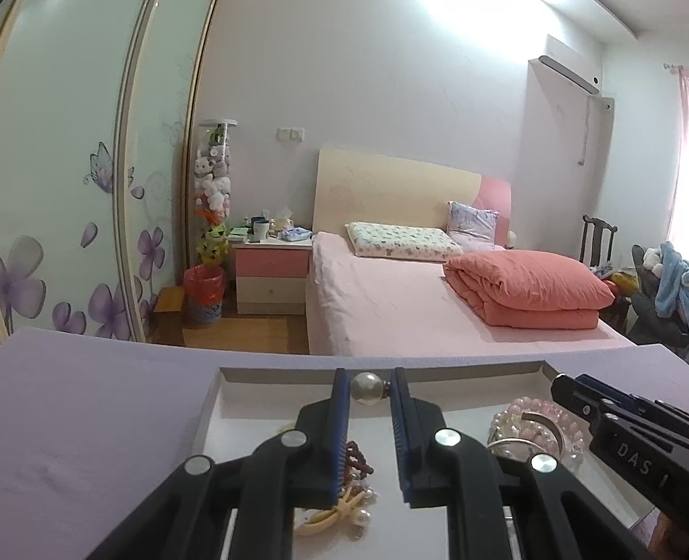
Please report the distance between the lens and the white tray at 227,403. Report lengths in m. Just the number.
0.23
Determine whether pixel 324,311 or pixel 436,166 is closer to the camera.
pixel 324,311
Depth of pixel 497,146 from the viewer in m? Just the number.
2.09
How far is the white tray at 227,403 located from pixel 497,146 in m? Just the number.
2.52
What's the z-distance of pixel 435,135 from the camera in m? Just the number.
2.02
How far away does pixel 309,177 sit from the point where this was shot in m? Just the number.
2.02
